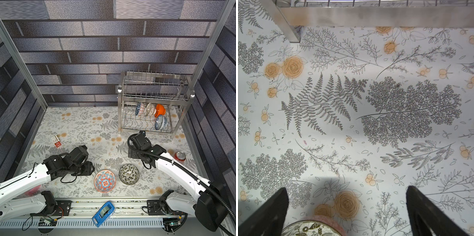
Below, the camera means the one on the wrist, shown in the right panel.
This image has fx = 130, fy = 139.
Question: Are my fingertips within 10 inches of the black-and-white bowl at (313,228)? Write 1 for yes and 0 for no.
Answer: 1

